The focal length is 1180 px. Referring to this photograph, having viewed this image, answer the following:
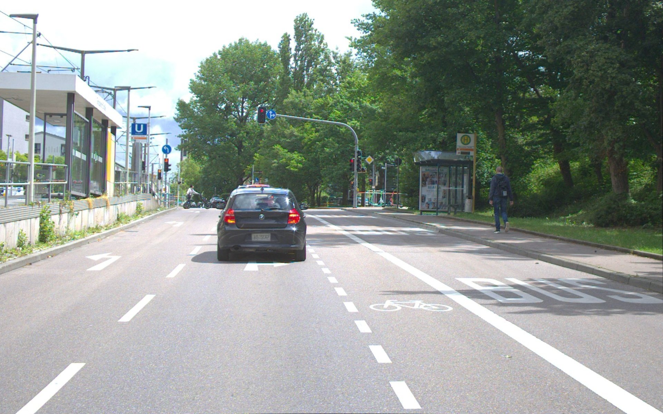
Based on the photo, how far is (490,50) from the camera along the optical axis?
54082mm

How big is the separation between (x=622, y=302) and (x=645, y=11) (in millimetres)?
20719

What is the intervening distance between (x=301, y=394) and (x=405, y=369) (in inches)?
59.1

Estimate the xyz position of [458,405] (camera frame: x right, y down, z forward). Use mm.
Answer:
(895, 1398, 8215)

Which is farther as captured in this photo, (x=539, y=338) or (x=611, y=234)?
(x=611, y=234)

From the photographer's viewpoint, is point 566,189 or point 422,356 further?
point 566,189

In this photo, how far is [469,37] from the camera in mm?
45105

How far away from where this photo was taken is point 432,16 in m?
45.9

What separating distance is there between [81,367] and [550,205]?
134ft

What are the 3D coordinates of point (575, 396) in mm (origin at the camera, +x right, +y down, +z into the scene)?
(1786, 1401, 8586)

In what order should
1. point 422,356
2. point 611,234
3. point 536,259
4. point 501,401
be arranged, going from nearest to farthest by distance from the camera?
point 501,401 < point 422,356 < point 536,259 < point 611,234

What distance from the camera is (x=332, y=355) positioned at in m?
10.4

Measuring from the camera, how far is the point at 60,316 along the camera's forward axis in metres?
13.4

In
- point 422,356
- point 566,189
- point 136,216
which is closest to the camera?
point 422,356

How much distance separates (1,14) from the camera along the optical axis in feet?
149

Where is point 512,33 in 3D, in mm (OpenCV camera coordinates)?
(7177, -6605, 46455)

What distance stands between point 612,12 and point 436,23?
555 inches

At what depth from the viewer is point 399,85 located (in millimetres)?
59584

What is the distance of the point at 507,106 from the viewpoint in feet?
152

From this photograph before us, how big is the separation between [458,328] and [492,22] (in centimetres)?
3353

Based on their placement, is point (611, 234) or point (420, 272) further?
point (611, 234)

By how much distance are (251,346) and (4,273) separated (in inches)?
344

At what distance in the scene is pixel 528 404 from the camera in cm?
835
